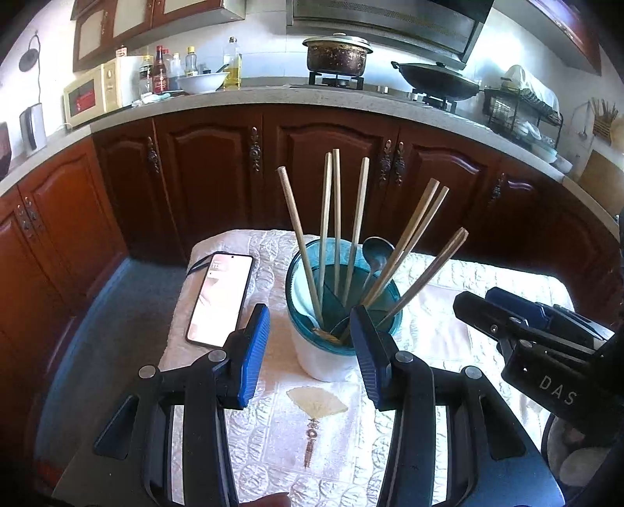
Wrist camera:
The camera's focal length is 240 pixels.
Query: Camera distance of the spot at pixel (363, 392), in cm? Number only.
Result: 26.2
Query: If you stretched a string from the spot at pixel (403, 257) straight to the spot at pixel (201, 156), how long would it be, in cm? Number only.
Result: 73.5
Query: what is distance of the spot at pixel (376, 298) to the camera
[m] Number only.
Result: 0.232
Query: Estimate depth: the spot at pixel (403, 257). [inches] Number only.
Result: 8.4
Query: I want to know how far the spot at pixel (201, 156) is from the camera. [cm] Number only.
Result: 69.6
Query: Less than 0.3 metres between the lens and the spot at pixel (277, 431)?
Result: yes
